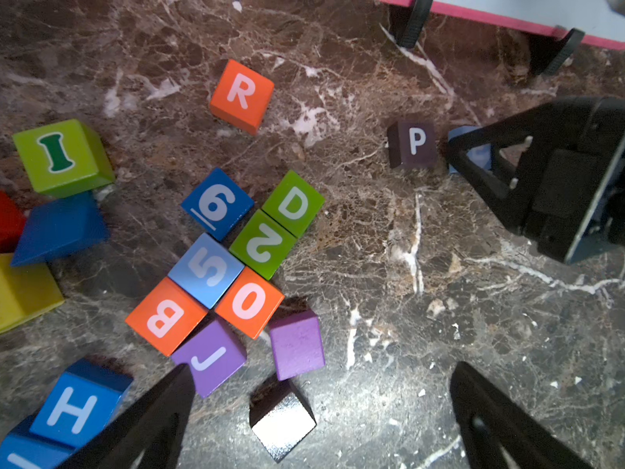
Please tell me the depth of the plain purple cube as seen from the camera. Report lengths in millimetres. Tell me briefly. The depth is 163 mm.
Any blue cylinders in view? No
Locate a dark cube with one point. (281,420)
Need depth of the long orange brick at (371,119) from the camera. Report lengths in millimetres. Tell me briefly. I can't find the long orange brick in this picture.
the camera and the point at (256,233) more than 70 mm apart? Yes
